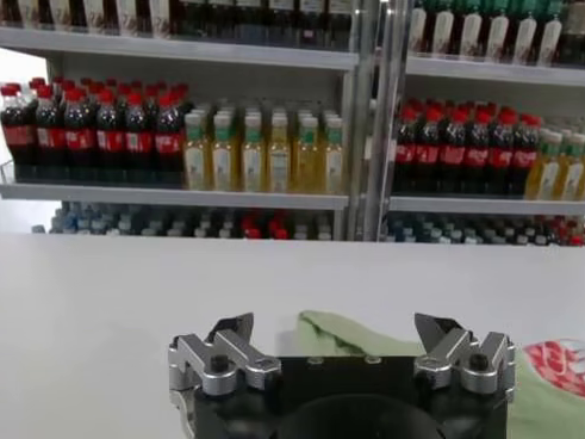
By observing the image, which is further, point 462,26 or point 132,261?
point 462,26

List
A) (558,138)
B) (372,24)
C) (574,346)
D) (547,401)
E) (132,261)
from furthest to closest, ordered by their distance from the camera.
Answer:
(558,138)
(372,24)
(132,261)
(574,346)
(547,401)

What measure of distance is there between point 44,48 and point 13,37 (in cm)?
6.3

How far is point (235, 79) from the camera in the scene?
50.27 inches

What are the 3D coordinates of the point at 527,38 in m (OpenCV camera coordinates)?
(0.622, -0.478, 0.996)

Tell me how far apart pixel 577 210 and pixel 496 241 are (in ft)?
0.79

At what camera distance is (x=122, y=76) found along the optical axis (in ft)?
4.14

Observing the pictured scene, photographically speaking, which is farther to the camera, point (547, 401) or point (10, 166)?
point (10, 166)

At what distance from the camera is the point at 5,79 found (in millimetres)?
1510

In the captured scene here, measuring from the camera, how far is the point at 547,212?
1.10 metres

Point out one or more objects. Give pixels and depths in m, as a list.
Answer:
- green fabric [330,335]: 0.380 m

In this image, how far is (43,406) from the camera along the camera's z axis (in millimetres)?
301

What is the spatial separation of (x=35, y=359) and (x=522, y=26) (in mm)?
1220

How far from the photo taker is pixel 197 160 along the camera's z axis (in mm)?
1037

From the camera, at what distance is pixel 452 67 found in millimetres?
981

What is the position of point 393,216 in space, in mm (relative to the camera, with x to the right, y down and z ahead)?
(348, -10, 1325)

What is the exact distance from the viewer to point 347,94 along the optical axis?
127.1 centimetres

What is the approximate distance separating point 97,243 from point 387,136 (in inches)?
25.52
